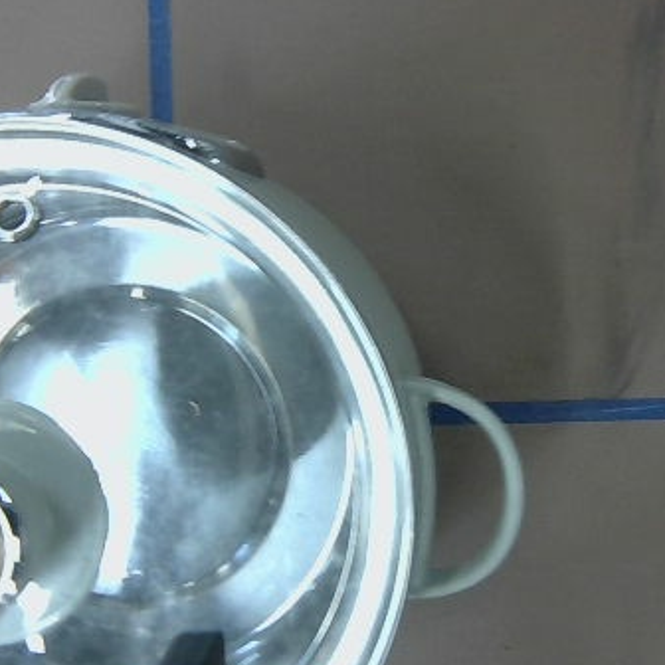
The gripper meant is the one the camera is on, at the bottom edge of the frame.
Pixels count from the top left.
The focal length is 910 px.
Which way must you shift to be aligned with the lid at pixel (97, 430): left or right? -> Left.
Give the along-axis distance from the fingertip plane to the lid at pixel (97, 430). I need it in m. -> Still 0.218 m.
